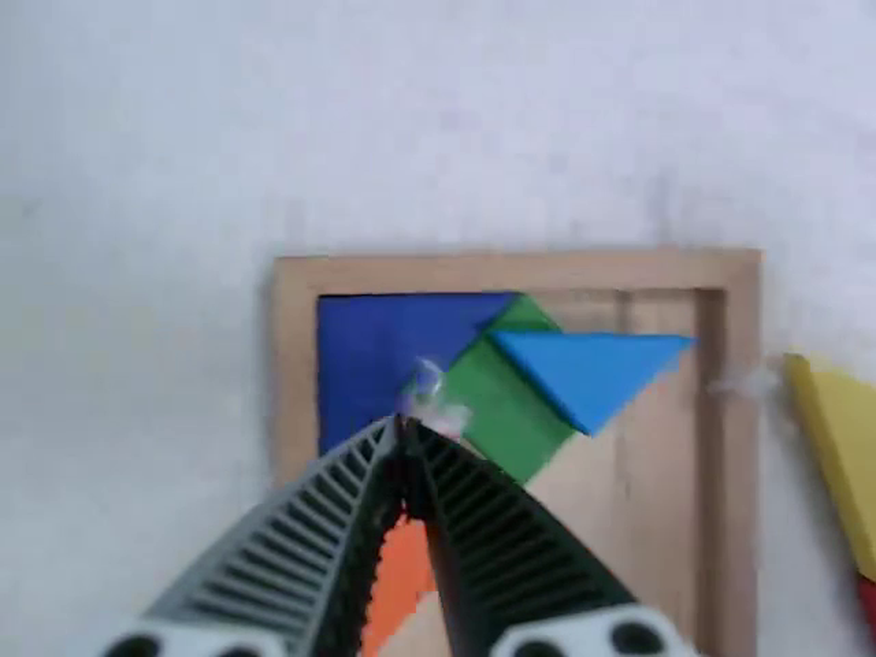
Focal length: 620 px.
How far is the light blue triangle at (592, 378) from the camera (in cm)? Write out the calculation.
Actual size ≈ 2.4 cm
Edge pixels: (591, 434), (593, 333)
Size in the image = √((593 − 591)² + (434 − 333)²) = 101 px
Distance from the camera = focal length × actual size / size in the image = 620 × 2.4 / 101 = 14.7 cm
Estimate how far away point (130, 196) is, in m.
0.154
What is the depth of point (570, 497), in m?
0.163
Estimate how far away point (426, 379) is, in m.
0.150
